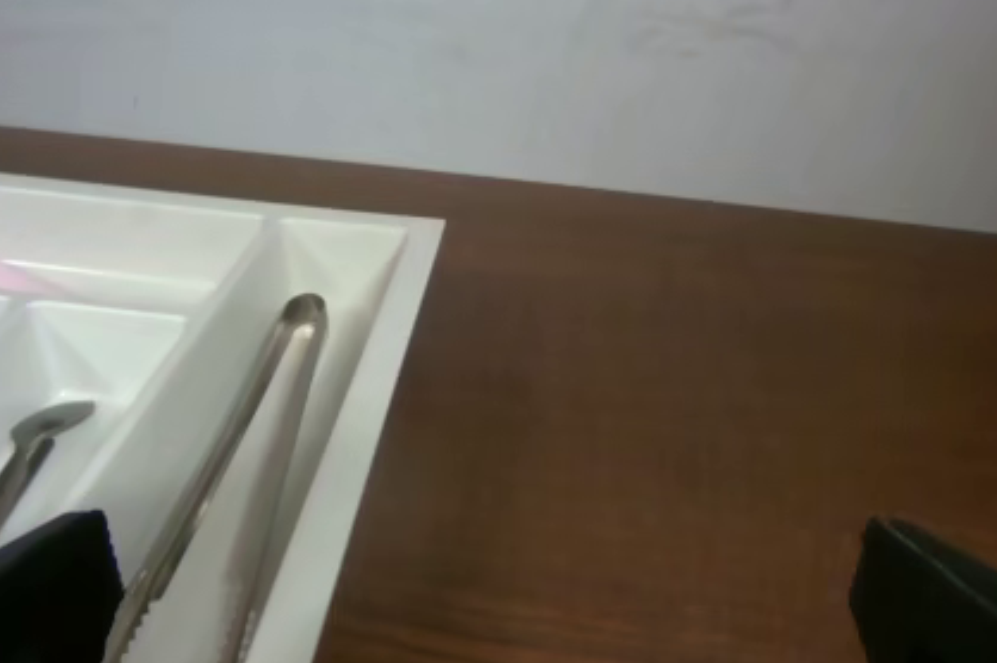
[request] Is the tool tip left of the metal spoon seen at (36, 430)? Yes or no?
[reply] No.
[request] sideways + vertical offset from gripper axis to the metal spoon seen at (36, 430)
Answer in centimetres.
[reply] The gripper should go 19.7 centimetres left and 13.6 centimetres down.
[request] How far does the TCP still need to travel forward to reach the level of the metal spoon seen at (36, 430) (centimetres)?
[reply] Looks like 20.7 centimetres.
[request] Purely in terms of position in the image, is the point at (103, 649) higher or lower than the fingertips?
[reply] In the image, the point at (103, 649) appears lower than the fingertips.
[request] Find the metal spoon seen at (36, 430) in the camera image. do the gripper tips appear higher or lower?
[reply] In the camera image, the gripper tips appear lower than the metal spoon seen at (36, 430).
